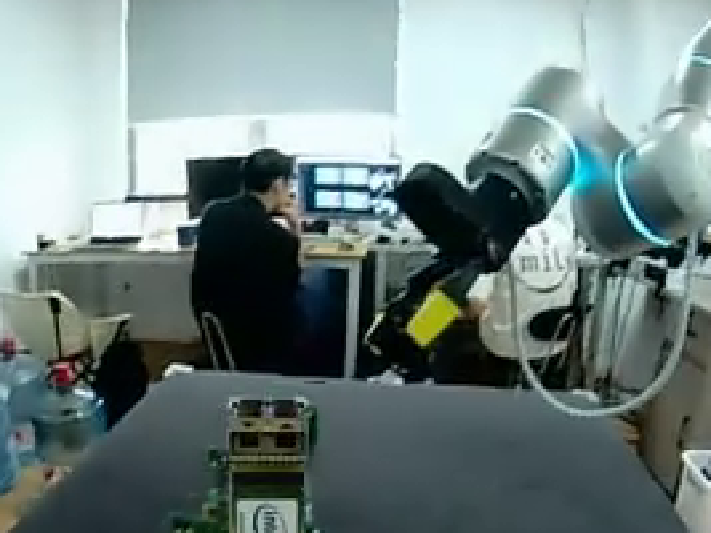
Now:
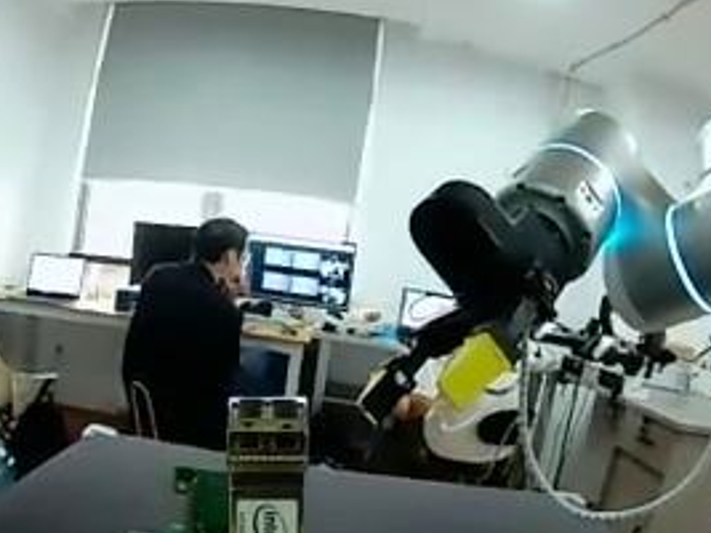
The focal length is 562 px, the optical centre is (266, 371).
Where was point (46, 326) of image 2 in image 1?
[114, 270]
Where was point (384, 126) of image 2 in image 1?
[414, 37]
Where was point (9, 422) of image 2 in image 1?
[91, 364]
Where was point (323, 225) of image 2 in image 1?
[368, 139]
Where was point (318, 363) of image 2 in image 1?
[376, 274]
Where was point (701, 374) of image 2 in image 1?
out of view
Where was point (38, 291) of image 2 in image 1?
[101, 238]
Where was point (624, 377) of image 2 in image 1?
[667, 269]
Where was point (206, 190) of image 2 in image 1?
[250, 119]
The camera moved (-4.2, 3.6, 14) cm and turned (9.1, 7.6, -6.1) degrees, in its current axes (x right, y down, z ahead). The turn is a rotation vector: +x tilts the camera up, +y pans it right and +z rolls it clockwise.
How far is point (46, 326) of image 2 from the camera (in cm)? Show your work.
Match in image 1: (114, 270)
Lens distortion: too large to triangulate
Estimated depth ~ 320.7 cm
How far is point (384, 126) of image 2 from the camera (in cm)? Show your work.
Match in image 1: (414, 37)
Lens distortion: too large to triangulate
Estimated depth ~ 289.4 cm
